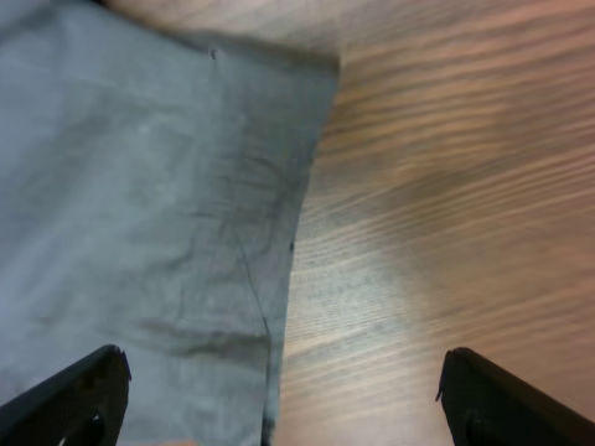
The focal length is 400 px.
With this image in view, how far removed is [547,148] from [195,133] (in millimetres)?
185

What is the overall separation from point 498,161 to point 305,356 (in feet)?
0.555

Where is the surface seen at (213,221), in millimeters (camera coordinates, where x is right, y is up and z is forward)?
(-49, 1, 234)

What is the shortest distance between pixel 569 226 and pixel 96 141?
0.269m

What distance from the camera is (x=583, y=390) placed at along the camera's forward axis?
10.93 inches

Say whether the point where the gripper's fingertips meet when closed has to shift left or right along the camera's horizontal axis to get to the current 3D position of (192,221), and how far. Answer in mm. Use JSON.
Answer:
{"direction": "left", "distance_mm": 58}

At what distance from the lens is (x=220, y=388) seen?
0.287 metres

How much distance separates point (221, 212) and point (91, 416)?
161 millimetres

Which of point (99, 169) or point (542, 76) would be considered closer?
point (542, 76)

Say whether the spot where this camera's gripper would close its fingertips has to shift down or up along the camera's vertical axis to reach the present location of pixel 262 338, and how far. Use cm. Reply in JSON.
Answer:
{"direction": "down", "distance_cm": 4.3}

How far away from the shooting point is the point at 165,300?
25.8 centimetres

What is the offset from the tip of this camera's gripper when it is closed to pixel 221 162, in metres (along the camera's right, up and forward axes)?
(-0.039, 0.068, 0.125)

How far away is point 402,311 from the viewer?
256 mm

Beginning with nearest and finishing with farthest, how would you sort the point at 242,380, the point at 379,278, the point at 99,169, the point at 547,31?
the point at 547,31 < the point at 99,169 < the point at 379,278 < the point at 242,380

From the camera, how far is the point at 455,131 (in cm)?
21.0

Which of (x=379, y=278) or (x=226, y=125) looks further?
(x=379, y=278)

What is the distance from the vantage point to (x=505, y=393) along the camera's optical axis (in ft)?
0.232

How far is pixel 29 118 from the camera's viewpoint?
8.36 inches

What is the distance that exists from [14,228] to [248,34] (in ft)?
0.605

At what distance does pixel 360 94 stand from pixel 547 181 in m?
0.113

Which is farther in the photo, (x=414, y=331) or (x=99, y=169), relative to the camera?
(x=414, y=331)

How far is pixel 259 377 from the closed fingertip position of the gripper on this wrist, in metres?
0.202

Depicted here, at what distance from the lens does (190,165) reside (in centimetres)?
22.1

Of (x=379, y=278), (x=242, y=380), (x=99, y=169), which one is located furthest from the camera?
(x=242, y=380)

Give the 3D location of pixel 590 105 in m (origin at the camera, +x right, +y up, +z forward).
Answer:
(0.146, 0.058, 0.203)

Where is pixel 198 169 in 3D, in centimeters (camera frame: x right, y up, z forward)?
(-5.5, 3.0, 22.2)

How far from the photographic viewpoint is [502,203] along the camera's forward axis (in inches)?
8.87
